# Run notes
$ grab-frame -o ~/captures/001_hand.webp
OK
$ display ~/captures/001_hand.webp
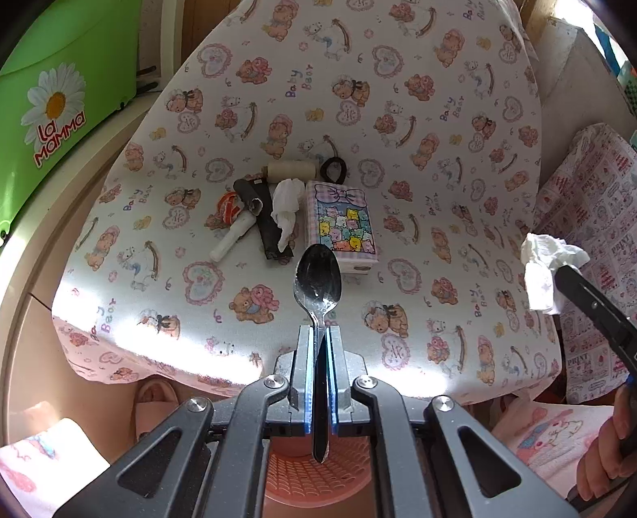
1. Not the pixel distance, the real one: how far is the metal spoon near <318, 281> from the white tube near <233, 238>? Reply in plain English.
Around 93 mm, point to point.
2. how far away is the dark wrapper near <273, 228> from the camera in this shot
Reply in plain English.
201 mm.
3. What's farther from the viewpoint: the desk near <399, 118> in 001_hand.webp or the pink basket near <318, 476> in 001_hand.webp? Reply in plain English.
The pink basket is further away.
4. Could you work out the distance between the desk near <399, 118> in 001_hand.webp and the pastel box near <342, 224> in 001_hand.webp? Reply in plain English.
About 148 mm apart.
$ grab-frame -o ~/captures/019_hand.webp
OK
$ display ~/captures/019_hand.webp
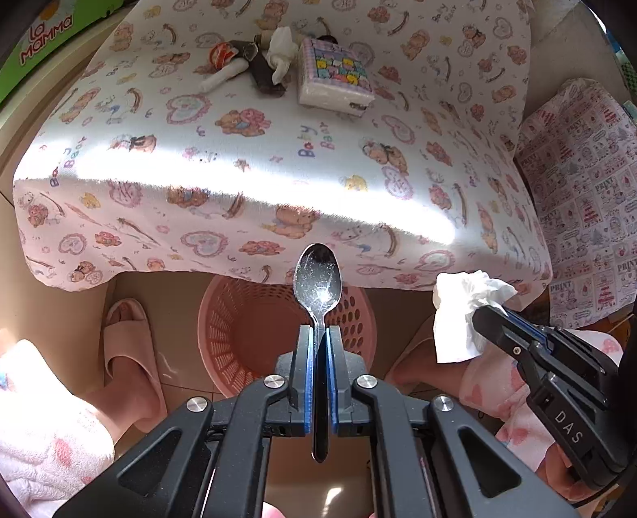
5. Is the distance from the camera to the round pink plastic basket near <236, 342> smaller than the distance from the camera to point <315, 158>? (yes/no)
no
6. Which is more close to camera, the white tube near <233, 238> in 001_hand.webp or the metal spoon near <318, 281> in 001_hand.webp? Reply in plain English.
The metal spoon is closer.
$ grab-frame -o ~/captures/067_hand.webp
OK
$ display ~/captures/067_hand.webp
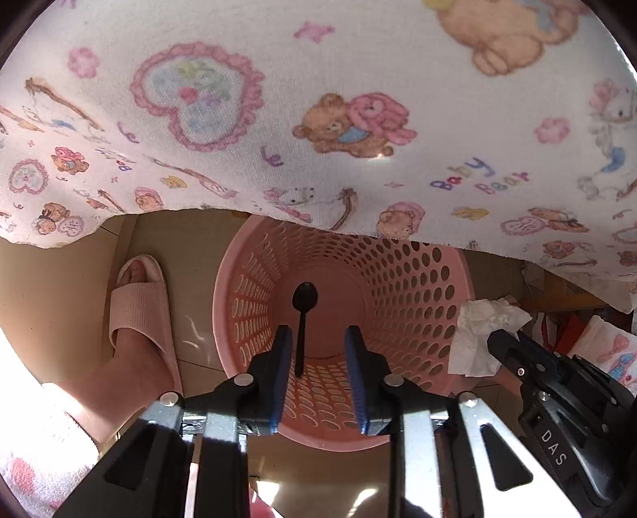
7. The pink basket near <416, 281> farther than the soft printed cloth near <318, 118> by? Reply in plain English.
The pink basket near <416, 281> is farther by 231 mm.
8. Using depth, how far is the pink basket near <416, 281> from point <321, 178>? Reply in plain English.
About 242 mm apart.
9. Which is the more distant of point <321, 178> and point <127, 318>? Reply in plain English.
Point <127, 318> lies farther out.
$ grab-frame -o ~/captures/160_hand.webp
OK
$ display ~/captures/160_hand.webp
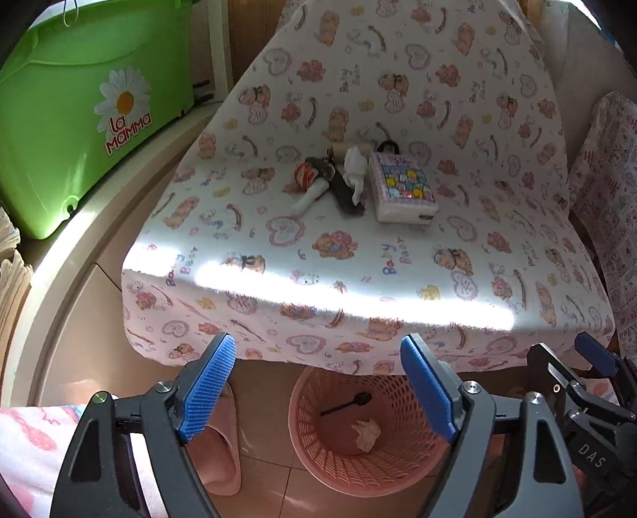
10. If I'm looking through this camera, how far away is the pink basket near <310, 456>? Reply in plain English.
Somewhere near 265 mm.
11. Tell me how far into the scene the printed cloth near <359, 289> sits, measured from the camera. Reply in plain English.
167 mm.
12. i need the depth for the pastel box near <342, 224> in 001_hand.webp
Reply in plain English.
Close to 188 mm.
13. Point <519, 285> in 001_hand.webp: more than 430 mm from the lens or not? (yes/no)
no
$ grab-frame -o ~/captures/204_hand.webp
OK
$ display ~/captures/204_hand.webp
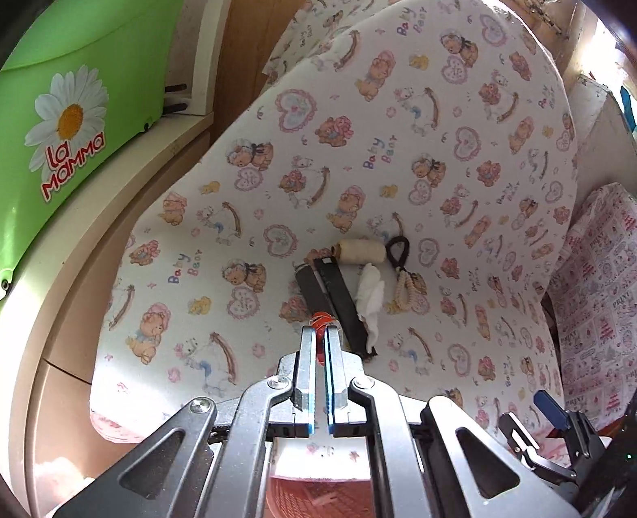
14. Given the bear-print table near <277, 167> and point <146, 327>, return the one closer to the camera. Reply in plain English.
That's point <146, 327>.
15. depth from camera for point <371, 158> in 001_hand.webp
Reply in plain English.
That's 262 mm.
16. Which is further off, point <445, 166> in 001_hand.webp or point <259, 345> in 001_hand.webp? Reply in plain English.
My answer is point <445, 166> in 001_hand.webp.
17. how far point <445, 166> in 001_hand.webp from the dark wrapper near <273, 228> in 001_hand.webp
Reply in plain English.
Best guess: 226 mm.
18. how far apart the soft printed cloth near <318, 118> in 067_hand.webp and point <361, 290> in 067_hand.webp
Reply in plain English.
I get 368 mm.
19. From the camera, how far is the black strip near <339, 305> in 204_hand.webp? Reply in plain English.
Looks like 204 mm.
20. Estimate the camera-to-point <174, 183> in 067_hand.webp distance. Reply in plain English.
122 mm from the camera.
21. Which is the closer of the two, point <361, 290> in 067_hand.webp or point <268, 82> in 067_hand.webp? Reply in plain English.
Looks like point <268, 82> in 067_hand.webp.
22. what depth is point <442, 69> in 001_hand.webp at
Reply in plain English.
The camera is 180 mm from point <442, 69> in 001_hand.webp.
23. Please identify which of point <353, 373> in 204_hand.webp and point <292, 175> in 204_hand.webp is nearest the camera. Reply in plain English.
It looks like point <353, 373> in 204_hand.webp is nearer.
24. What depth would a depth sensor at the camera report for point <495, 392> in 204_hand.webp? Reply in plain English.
About 189 mm.
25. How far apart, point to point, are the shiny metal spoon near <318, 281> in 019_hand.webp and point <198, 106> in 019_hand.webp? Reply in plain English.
Best guess: 139 mm.
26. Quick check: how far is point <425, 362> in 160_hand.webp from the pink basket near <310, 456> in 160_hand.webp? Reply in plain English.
298 mm
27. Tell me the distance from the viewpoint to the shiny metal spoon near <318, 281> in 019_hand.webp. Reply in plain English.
About 131 mm.
